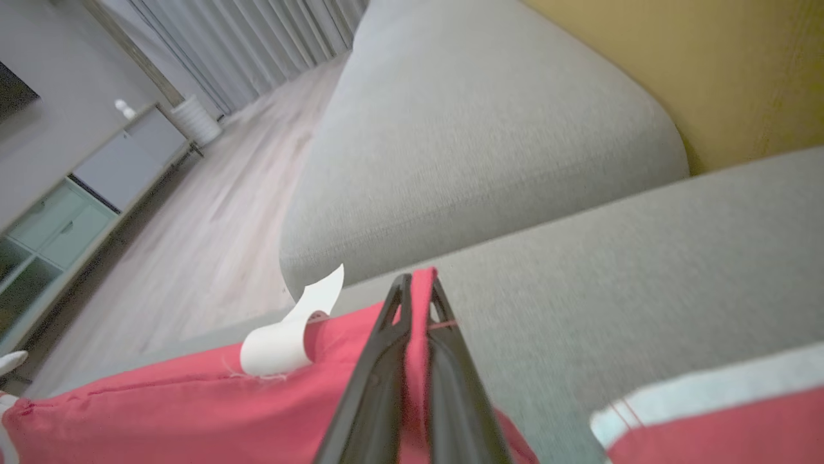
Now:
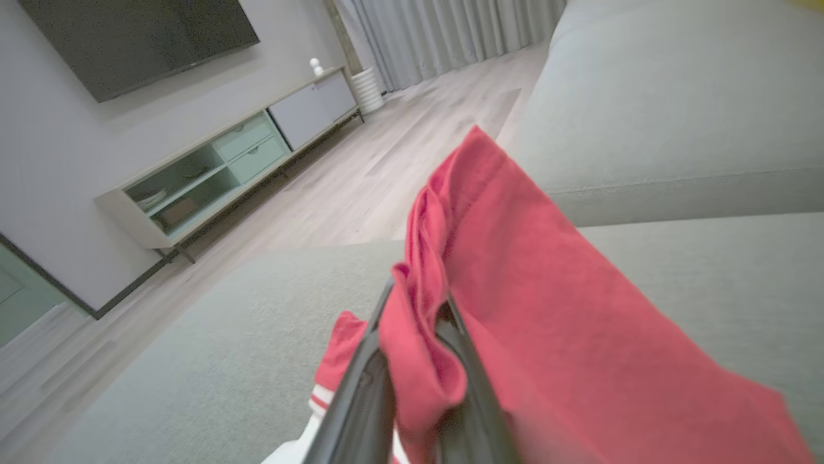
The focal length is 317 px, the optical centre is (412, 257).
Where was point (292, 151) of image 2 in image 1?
[119, 213]
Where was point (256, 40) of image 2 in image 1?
[35, 96]
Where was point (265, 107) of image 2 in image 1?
[67, 173]
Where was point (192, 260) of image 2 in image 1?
[27, 381]
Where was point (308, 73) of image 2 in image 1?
[115, 118]
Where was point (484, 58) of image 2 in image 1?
[314, 64]
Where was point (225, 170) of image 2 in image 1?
[36, 261]
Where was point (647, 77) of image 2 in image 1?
[390, 107]
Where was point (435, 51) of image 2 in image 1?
[262, 64]
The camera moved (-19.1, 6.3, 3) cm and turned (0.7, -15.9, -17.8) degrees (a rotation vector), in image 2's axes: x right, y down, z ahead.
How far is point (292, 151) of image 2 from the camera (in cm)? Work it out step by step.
Match in image 1: (119, 213)
Lens distortion: too large to triangulate
Depth by eye ~ 223.9 cm
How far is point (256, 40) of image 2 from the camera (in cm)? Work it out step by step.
Match in image 1: (35, 96)
Lens distortion: too large to triangulate
Depth by eye ~ 229.3 cm
